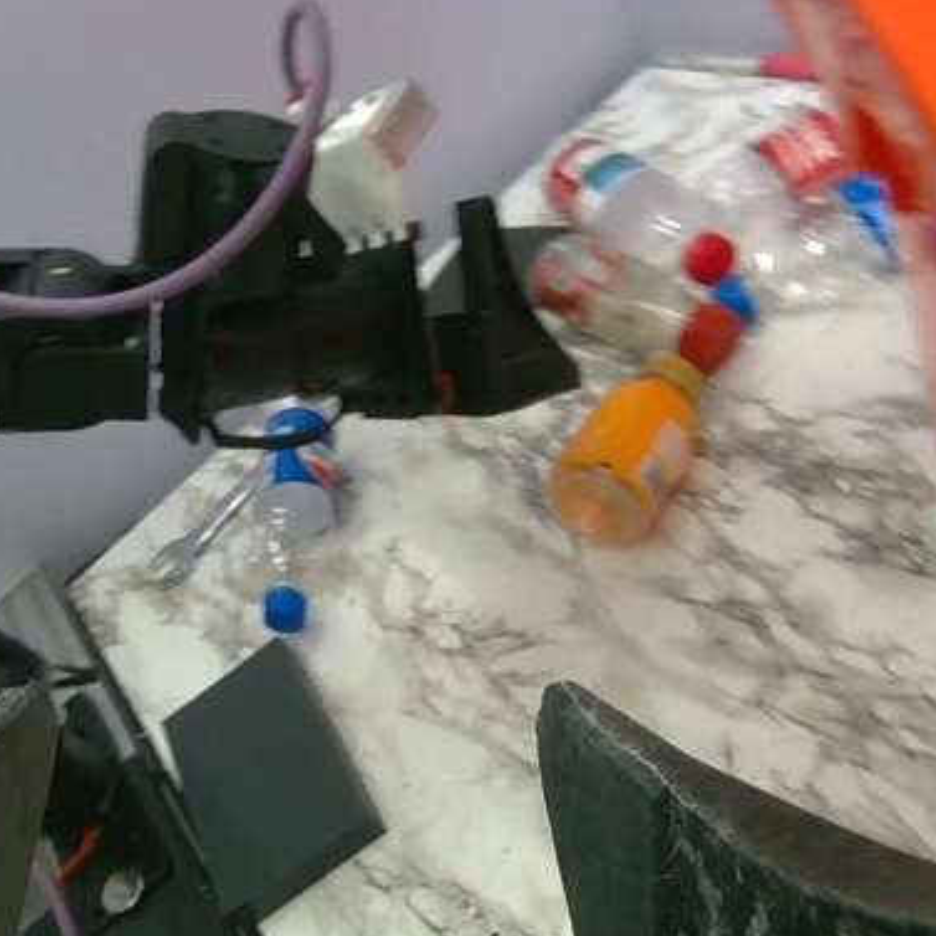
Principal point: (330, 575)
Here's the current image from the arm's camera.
Quick one: the orange bottle relative to the gripper fingertips, in centimetres, axes x right, y down, z forward?
(16.6, -7.8, 38.1)

